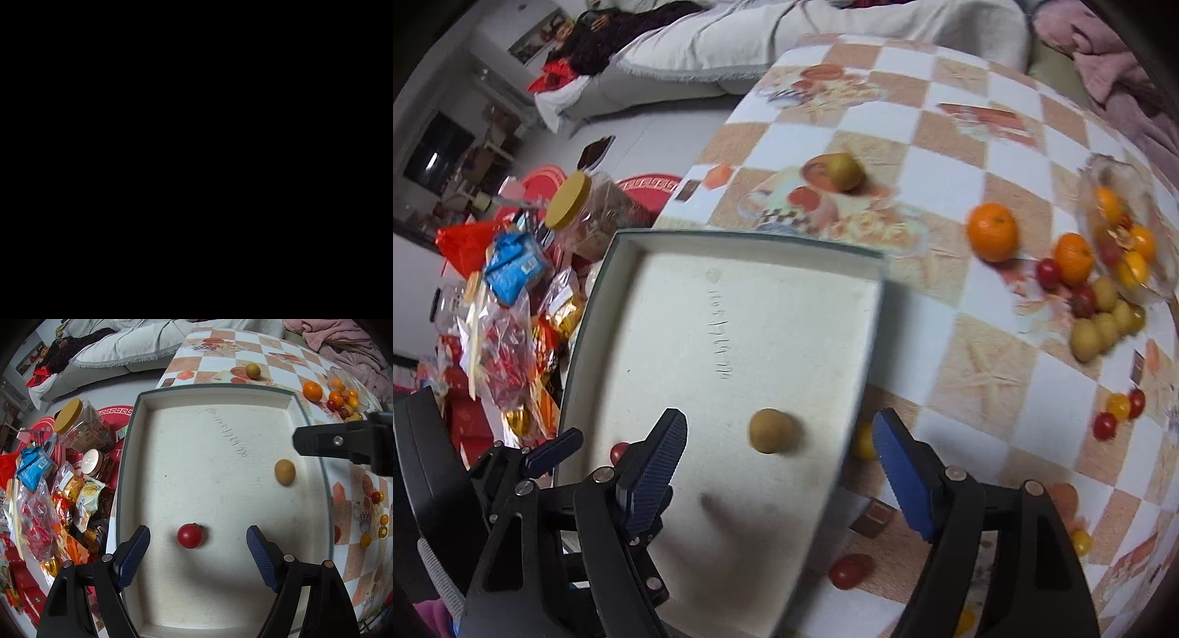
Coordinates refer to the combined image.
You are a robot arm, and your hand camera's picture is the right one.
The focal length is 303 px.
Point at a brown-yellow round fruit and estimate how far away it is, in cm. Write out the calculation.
Position in the image: (770, 431)
Edges: (773, 408), (773, 453)
Span in the image = 453 - 408 = 45 px
Physical span ≈ 2.5 cm
Depth = focal length · physical span / span in the image = 303 · 2.5 / 45 = 16.8 cm
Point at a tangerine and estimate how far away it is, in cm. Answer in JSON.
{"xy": [993, 232], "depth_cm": 13.9}
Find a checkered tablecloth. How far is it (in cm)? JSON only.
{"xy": [948, 131], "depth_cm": 18.8}
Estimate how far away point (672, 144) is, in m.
1.131
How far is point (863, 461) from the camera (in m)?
0.162
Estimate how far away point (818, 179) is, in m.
0.212
